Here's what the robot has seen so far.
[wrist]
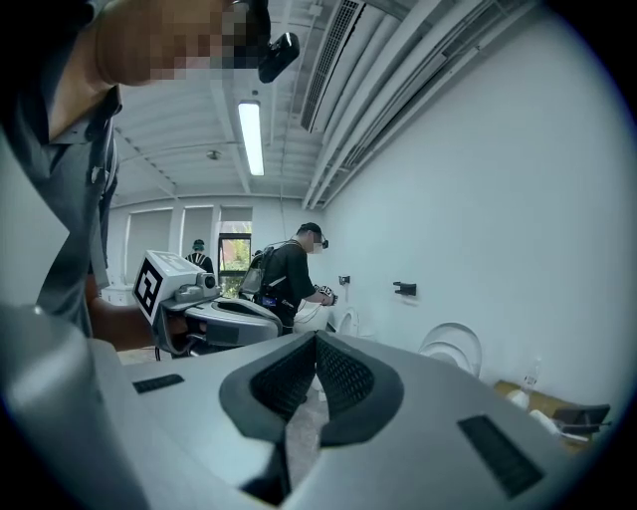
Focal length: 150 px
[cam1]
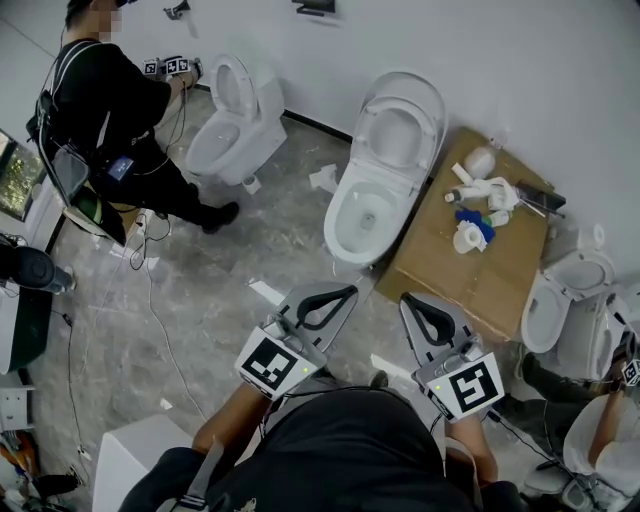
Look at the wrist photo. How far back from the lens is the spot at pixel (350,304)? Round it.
2.0 metres
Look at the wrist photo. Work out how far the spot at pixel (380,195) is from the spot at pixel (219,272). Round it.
3.0 metres
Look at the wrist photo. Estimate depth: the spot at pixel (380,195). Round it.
1.4 metres
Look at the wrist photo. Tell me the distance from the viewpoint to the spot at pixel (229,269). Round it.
2.7 metres
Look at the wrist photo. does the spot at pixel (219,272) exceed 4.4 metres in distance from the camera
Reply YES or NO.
NO
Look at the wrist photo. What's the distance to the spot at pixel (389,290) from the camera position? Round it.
1.3 metres
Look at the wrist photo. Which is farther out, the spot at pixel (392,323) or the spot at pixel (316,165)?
the spot at pixel (316,165)
